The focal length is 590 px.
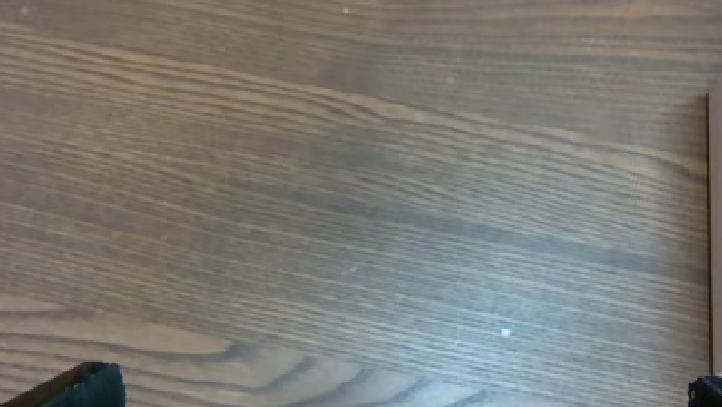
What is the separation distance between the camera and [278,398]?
0.31 m

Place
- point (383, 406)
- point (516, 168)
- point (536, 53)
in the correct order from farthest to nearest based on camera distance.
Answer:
point (536, 53)
point (516, 168)
point (383, 406)

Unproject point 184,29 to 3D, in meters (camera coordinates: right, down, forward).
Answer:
(-0.115, -0.113, 0.389)

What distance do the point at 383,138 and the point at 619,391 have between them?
19.5 cm

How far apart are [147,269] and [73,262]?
0.04 m

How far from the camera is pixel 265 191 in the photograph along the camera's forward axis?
13.71 inches

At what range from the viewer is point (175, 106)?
368 mm

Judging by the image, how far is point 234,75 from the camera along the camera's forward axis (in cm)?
37.7

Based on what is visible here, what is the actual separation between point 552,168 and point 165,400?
0.828 ft

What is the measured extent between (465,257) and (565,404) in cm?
9.4

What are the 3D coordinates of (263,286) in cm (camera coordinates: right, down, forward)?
(-5.2, 4.5, 32.8)

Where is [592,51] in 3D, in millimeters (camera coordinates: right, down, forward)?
(157, -103, 386)

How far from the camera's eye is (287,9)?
0.40 m

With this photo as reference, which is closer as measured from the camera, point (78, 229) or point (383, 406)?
point (383, 406)

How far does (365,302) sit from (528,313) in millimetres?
91

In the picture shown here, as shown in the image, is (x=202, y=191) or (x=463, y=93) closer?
(x=202, y=191)

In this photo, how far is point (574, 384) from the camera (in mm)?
310

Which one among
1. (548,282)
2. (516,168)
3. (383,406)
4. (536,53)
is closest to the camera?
(383,406)

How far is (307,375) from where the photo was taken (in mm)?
312

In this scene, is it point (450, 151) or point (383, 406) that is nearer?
point (383, 406)

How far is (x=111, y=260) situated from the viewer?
1.092 ft

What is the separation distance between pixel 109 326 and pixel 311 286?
0.11m

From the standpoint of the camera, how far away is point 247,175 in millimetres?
352
